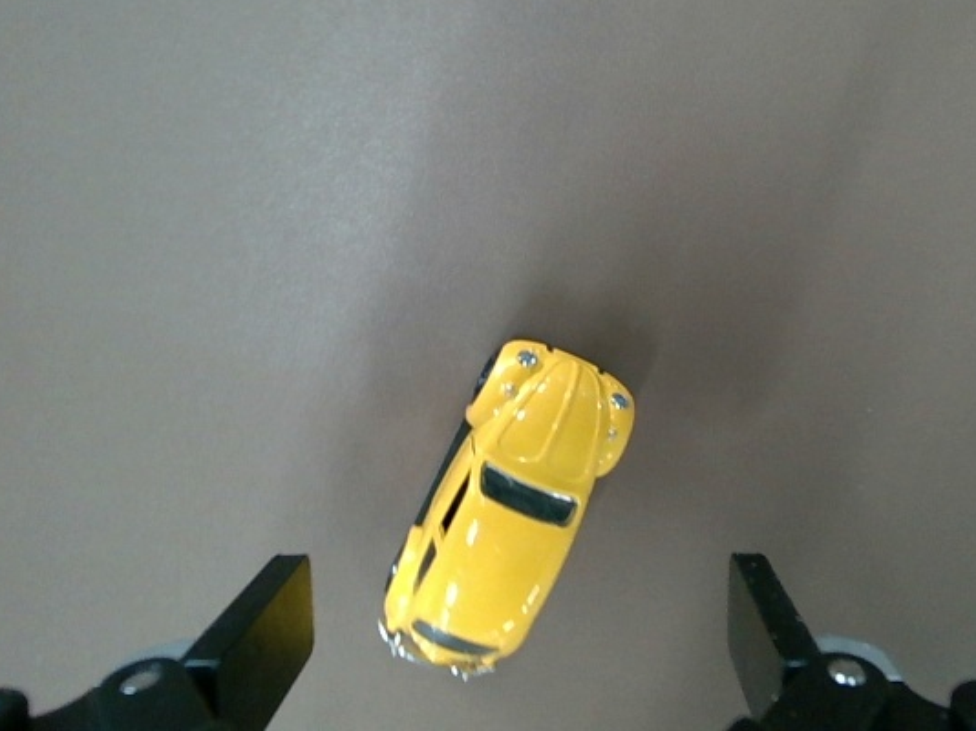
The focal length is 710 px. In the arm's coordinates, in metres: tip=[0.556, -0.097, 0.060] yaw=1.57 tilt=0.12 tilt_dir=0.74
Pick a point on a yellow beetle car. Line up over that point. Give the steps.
Yellow beetle car: at (547, 424)
Where the gripper would land: (519, 498)
Error right in the image ~ 0.009 m
Error up in the image ~ 0.019 m
Image right, in the arm's axes = (cos(yaw), sin(yaw)) = (cos(1.57), sin(1.57)) = (0.001, 1.000)
Image up, in the arm's axes = (-sin(yaw), cos(yaw)) = (-1.000, 0.001)
Move = error right * image right + error up * image up = 0.009 * (0.001, 1.000) + 0.019 * (-1.000, 0.001) = (-0.019, 0.009) m
Target = tip + move = (0.556, -0.097) + (-0.019, 0.009) = (0.537, -0.088) m
Distance to move = sqrt((-0.019)**2 + 0.009**2) = 0.021 m
Lined up to begin with (within 0.02 m)? 0.021 >= 0.02, so no
